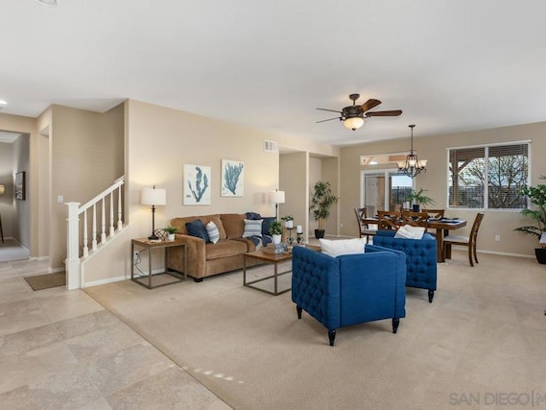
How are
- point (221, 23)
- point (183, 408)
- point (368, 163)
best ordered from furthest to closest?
point (368, 163) > point (221, 23) > point (183, 408)

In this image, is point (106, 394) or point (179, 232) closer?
point (106, 394)

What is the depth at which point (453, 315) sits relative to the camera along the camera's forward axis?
133 inches

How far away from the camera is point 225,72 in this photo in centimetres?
374

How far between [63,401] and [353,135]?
712 cm

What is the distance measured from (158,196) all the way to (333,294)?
3071 millimetres

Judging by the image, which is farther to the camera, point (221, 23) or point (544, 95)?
point (544, 95)

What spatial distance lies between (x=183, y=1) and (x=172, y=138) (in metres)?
3.07

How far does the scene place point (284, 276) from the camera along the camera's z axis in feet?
16.0

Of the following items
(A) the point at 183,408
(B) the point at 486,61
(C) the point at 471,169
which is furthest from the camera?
(C) the point at 471,169

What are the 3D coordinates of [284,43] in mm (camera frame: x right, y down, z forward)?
(109, -1552, 3023)

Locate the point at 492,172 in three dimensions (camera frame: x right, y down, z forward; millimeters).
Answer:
(4791, -713, 6978)

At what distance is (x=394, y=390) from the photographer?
2065 mm

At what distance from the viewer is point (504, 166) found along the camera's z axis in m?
6.85

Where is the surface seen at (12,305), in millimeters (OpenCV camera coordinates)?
(-2965, 1148, 3497)

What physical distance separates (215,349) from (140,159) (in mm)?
3368

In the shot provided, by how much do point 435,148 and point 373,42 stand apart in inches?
216

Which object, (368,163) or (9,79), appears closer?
(9,79)

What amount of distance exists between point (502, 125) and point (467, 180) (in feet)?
4.37

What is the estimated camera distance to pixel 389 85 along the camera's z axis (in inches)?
165

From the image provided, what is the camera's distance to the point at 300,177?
8.44 meters

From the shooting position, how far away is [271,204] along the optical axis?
7095 millimetres

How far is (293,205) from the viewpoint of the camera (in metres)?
8.70
